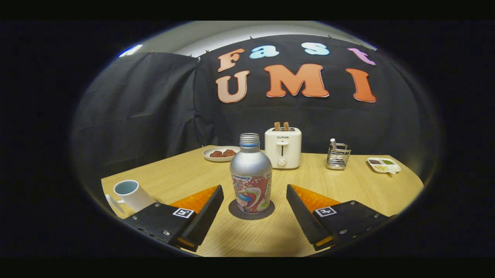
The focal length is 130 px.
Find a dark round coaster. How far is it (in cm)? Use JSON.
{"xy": [250, 216], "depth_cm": 21.4}
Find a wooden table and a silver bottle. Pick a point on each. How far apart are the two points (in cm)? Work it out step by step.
Wooden table: at (348, 185), depth ≈ 27.1 cm
Silver bottle: at (251, 175), depth ≈ 18.8 cm
Gap across the image ≈ 29.8 cm
Depth gap = 27.1 - 18.8 = 8.3 cm
Distance = sqrt(gap across the image^2 + depth gap^2) = sqrt(29.8^2 + 8.3^2) = 30.9 cm
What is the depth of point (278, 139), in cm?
41.8
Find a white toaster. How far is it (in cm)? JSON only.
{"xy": [282, 147], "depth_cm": 42.3}
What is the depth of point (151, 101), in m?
0.642
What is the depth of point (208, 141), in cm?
100.1
